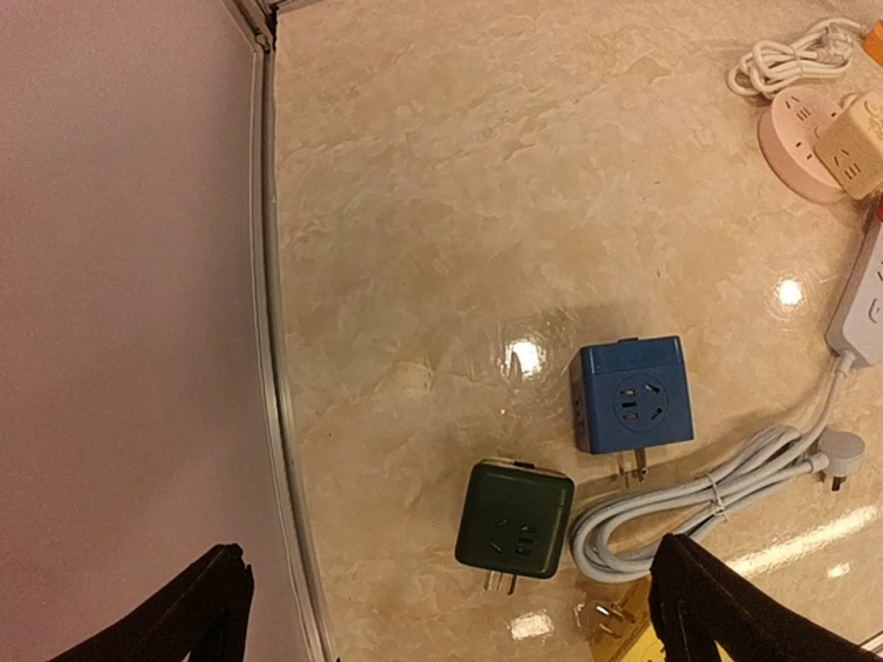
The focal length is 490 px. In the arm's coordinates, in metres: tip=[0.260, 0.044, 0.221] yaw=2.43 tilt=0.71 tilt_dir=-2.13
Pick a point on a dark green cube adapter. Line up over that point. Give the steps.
Dark green cube adapter: pixel (513, 519)
Going straight down, the gripper lands at: (489, 500)
Offset right in the image ≈ 0.012 m
Offset up in the image ≈ -0.011 m
Image right, in the arm's axes = (cos(yaw), sin(yaw)) = (cos(2.43), sin(2.43)) = (-0.757, 0.653)
Image up, in the arm's axes = (-sin(yaw), cos(yaw)) = (-0.653, -0.757)
Move = offset right × image right + offset up × image up = 0.012 × (-0.757, 0.653) + (-0.011) × (-0.653, -0.757) = (-0.002, 0.016) m
Target = tip + move = (0.260, 0.044) + (-0.002, 0.016) = (0.258, 0.060) m
Length of the move = √((-0.002)² + 0.016²) = 0.016 m
Lined up before moving (within 0.02 m)? 0.016 < 0.02, so yes
